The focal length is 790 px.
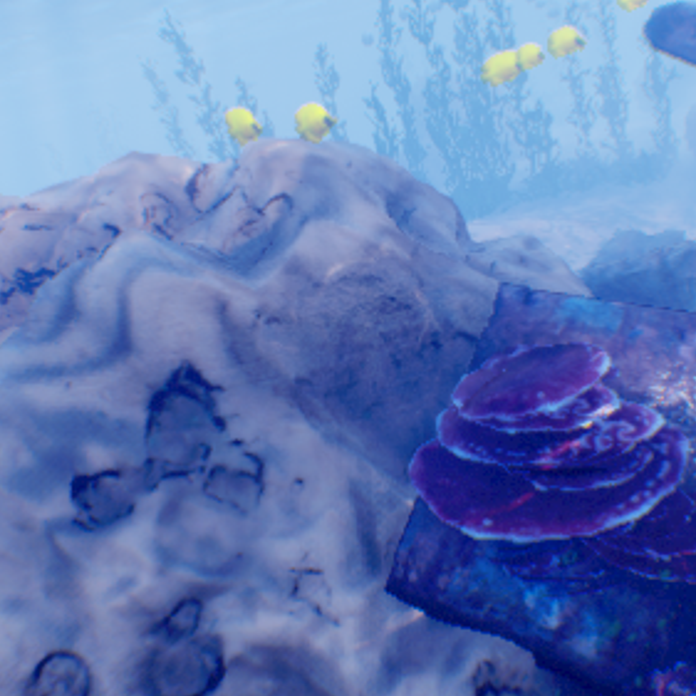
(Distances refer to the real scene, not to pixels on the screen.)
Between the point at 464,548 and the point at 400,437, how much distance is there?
1.77 metres

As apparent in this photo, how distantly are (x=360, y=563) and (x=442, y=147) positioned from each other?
65.3 ft

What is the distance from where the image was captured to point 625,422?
16.3 feet

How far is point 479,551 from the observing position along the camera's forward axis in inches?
213

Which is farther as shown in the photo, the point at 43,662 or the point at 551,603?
the point at 551,603

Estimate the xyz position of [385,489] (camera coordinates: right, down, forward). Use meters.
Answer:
(0.30, 1.07, 6.17)

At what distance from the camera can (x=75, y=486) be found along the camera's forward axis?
18.1ft

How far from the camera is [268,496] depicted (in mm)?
5740

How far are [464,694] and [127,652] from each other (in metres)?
2.05

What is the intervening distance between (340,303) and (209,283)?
118cm

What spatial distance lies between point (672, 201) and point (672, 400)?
1686 cm

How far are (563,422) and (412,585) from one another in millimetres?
1524

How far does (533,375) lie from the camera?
5.07m

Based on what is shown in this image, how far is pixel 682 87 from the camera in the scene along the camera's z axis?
36.7m

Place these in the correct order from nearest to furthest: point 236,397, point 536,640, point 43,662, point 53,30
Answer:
point 43,662
point 536,640
point 236,397
point 53,30

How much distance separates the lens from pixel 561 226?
19122 millimetres

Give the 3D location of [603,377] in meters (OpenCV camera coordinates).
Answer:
(1.77, 0.19, 5.40)

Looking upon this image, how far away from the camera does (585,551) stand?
524cm

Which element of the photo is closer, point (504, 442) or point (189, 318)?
point (504, 442)

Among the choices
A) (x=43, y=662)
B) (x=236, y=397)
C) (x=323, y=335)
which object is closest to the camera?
(x=43, y=662)

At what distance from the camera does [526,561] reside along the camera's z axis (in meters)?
5.27

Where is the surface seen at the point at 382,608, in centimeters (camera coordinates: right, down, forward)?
(25, 170, 537)
